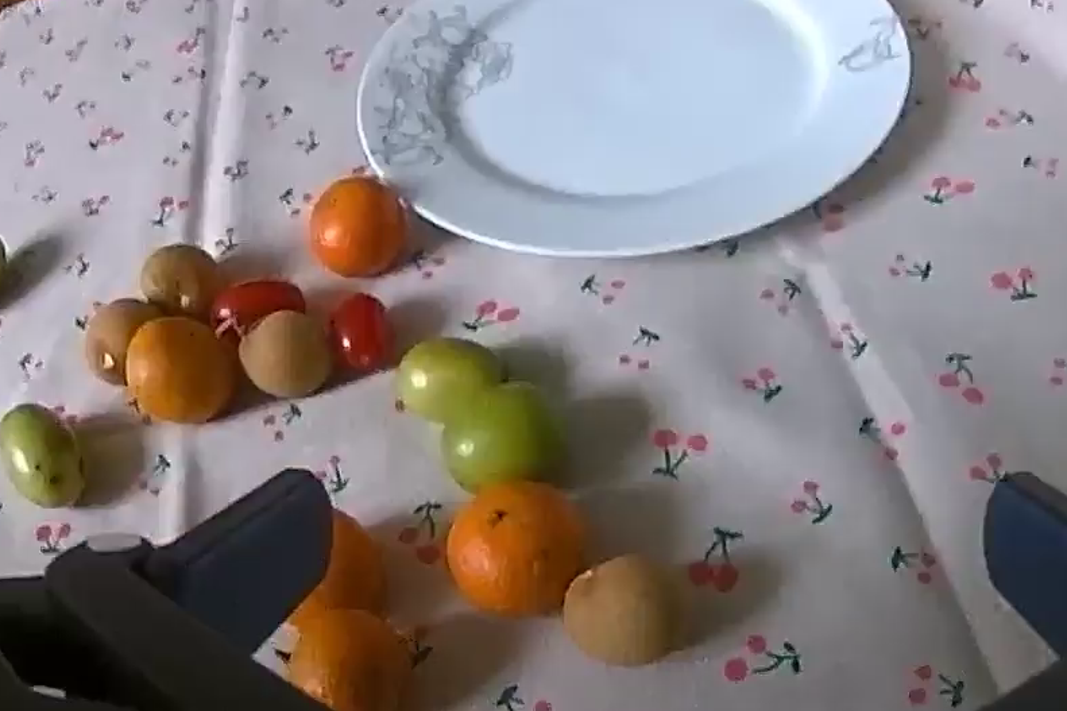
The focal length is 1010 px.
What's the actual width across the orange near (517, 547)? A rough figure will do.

32 millimeters

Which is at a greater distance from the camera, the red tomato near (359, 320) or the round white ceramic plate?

the round white ceramic plate

